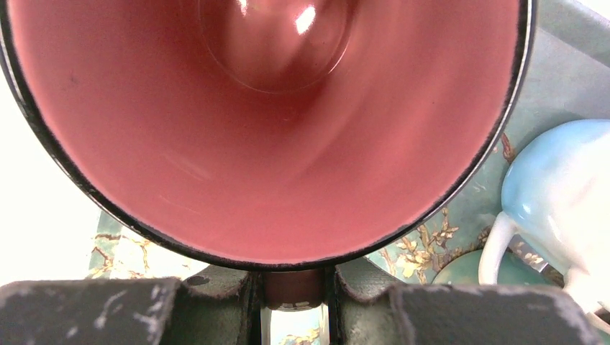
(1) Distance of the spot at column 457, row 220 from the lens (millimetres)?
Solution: That's 205 mm.
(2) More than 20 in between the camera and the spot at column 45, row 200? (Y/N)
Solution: N
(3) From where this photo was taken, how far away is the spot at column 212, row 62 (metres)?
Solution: Somewhere near 0.147 m.
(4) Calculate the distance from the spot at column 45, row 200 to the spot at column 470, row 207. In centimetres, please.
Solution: approx 27.4 cm
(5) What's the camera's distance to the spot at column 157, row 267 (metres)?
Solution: About 0.213 m.
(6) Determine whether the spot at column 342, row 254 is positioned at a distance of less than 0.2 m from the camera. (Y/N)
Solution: Y
